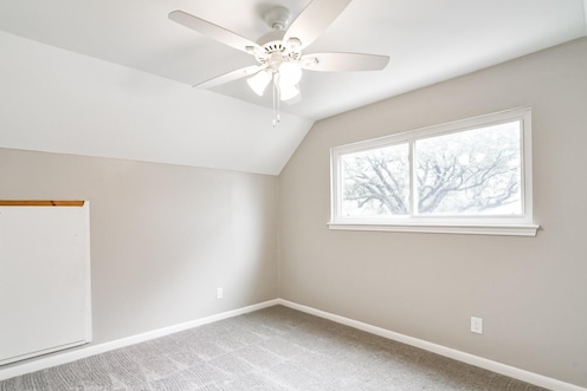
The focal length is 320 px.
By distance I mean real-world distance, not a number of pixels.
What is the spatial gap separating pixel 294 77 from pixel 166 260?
90.6 inches

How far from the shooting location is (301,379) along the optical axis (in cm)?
232

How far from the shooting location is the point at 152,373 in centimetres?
231

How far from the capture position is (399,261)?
3.13m

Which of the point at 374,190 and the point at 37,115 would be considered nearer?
the point at 37,115

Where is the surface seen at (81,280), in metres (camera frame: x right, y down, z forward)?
(-1.86, 0.74, 2.55)

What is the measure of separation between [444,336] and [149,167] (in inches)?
123

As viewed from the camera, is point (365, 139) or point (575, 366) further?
point (365, 139)

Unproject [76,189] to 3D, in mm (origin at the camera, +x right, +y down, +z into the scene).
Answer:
(-1900, -48, 2591)

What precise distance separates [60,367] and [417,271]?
10.4 feet

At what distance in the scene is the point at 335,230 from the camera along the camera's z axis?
3683 mm

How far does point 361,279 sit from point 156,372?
2.14m

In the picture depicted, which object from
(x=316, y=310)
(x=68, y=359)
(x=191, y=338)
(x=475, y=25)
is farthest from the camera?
(x=316, y=310)

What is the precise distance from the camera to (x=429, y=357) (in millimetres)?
2755

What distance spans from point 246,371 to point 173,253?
1.44 m

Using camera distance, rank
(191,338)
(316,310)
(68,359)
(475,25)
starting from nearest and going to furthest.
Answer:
(475,25) → (68,359) → (191,338) → (316,310)

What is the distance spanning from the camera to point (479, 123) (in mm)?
2735

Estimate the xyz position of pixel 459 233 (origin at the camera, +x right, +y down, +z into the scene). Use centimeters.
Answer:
(135, 32, 277)

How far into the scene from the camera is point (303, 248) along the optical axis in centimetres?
403

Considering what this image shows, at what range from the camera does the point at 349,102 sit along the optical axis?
3.30 metres

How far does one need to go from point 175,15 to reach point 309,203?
2903mm

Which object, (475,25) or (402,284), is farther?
(402,284)

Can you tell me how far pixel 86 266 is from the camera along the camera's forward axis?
2.59 meters
